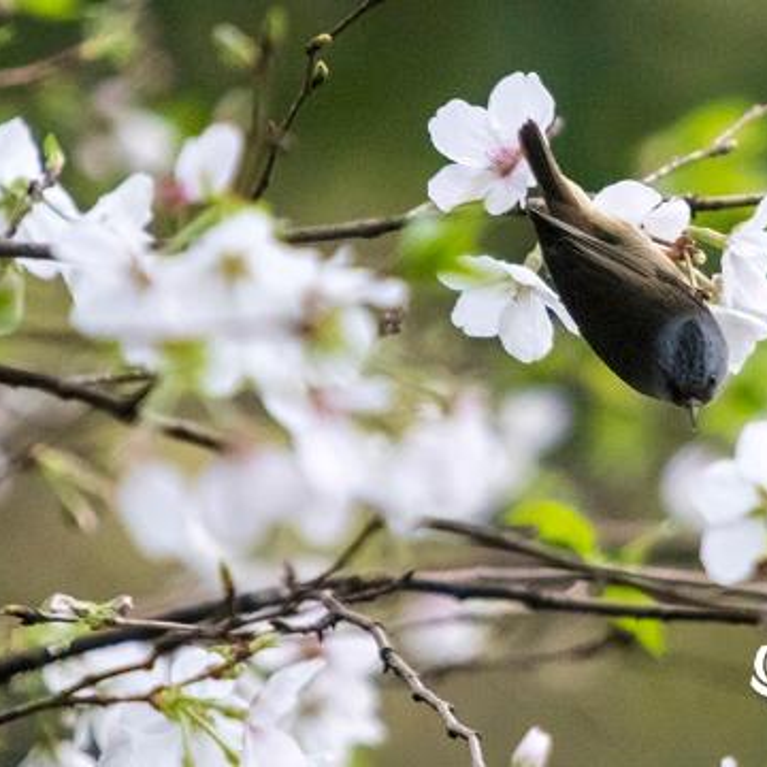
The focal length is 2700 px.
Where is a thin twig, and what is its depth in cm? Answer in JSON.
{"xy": [753, 116], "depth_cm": 74.2}
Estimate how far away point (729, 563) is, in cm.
70.1
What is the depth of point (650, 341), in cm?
73.1
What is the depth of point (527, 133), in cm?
69.0
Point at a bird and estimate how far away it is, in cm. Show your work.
Position in the image: (625, 290)
Opposite edges: (518, 135), (708, 401)
Size in pixels = sqrt((708 - 518)**2 + (401 - 135)**2) = 327 px
Real size ~ 8.7 cm
Distance = focal length * real size / size in pixels = 2700 * 8.7 / 327 = 71.8 cm
